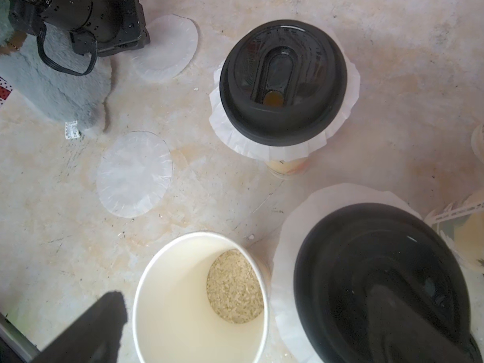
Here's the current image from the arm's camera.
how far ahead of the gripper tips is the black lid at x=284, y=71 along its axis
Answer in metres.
0.124 metres.
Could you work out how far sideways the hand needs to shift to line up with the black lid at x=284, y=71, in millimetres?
Right: 26 millimetres.
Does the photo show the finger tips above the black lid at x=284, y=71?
No.
